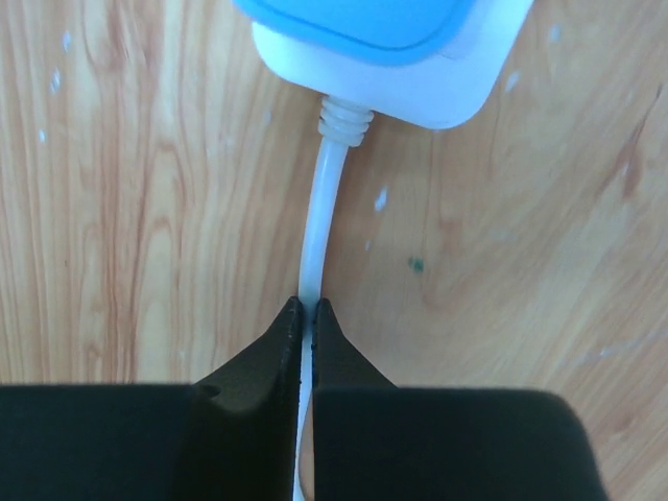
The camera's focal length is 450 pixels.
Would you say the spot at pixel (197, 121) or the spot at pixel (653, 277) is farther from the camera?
The spot at pixel (653, 277)

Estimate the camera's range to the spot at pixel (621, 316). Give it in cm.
About 15.4 cm

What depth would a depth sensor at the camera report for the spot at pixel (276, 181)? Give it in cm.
About 13.0 cm

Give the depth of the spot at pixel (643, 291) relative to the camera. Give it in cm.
About 14.9 cm

